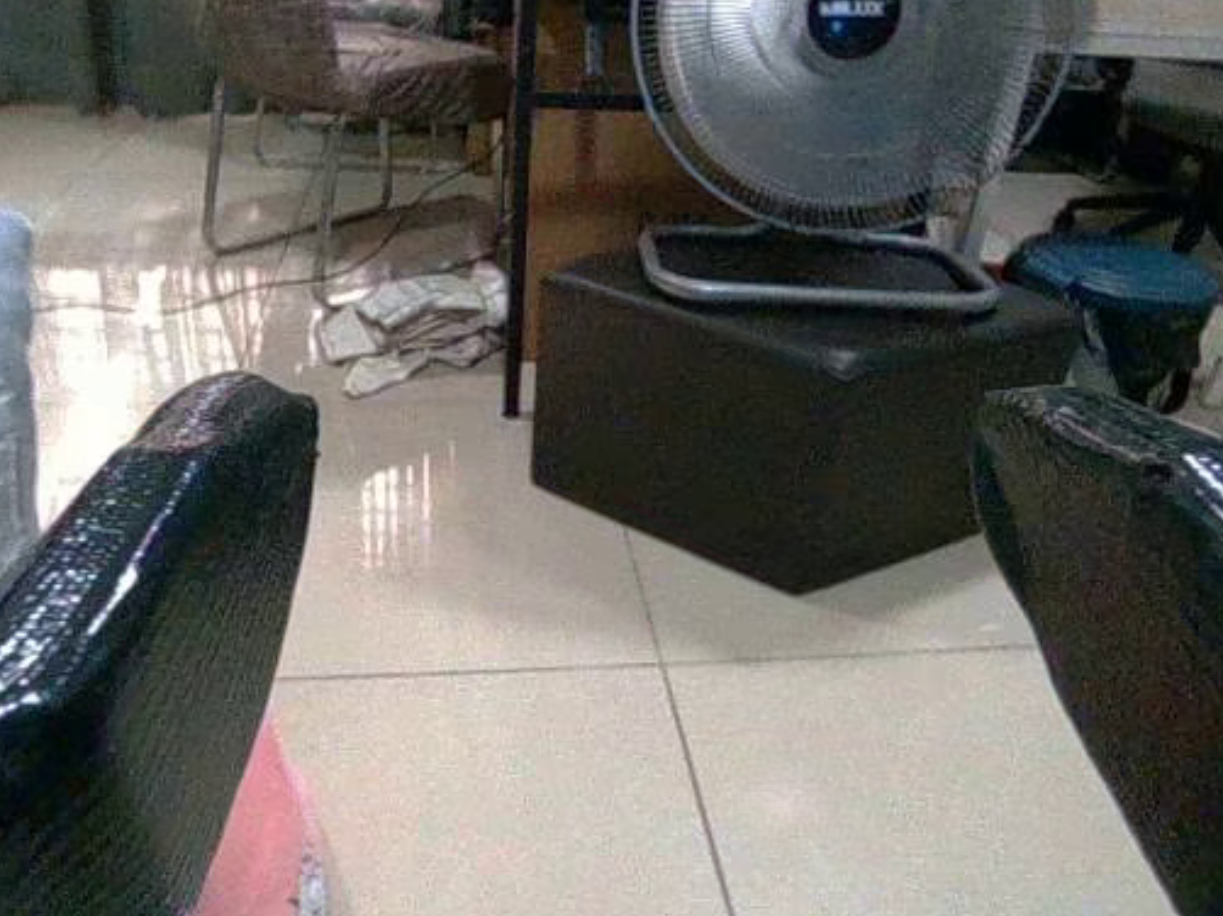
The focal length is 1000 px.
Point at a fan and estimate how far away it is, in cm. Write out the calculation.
Position in the image: (853, 20)
Opposite edges: (633, 36), (1069, 53)
Span in the image = sqrt((1069 - 633)^2 + (53 - 36)^2) = 436 px
Real span ≈ 43.5 cm
Distance = focal length * real span / span in the image = 1000 * 43.5 / 436 = 99.8 cm
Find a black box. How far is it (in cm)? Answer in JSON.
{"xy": [793, 412], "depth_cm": 99.1}
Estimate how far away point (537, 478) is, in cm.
123.2
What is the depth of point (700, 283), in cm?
102.5
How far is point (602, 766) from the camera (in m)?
0.899
